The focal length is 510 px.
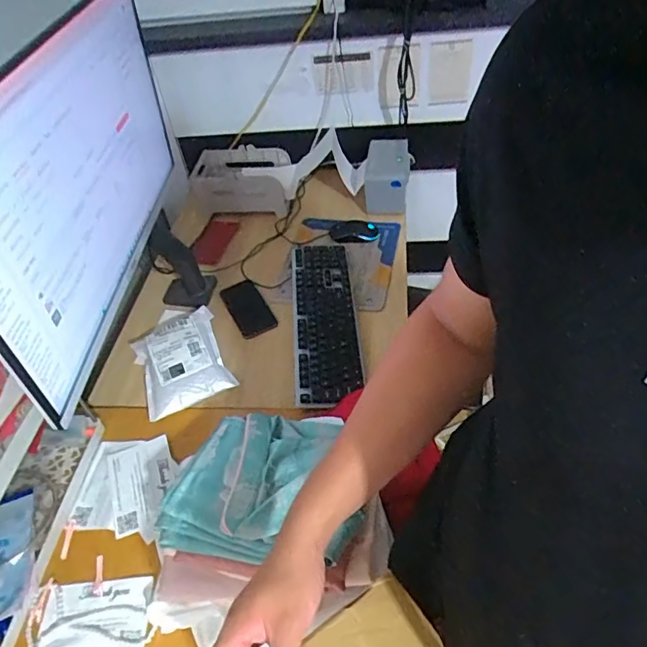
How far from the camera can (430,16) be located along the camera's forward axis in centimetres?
111.7

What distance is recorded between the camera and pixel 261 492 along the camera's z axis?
0.66 m

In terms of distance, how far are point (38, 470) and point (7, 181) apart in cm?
53.1

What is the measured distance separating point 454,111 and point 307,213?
467 mm

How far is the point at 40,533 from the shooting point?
76.1cm

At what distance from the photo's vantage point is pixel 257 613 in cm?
41.6

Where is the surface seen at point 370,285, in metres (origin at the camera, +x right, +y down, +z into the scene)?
(0.099, -0.080, 1.078)

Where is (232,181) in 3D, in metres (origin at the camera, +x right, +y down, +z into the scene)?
(-0.237, -0.370, 1.331)

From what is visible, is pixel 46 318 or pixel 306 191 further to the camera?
pixel 306 191

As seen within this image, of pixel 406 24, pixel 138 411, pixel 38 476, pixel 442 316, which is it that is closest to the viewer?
pixel 442 316

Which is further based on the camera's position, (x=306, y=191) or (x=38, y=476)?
(x=306, y=191)

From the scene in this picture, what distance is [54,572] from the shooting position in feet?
2.40

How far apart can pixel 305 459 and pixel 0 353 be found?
1.256 feet

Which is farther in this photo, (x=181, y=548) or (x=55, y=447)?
(x=55, y=447)

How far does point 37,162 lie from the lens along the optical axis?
57.0 cm

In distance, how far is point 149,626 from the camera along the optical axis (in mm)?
667

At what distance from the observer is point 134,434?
89.5cm

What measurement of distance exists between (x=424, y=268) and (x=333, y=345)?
1.957ft

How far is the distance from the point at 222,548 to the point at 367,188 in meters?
0.87

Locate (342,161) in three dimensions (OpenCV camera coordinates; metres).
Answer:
(0.048, -0.402, 1.272)

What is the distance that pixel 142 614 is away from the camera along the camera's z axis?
684 millimetres

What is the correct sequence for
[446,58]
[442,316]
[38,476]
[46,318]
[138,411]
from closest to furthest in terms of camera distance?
[442,316], [46,318], [38,476], [138,411], [446,58]

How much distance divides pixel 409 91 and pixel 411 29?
13.1 centimetres
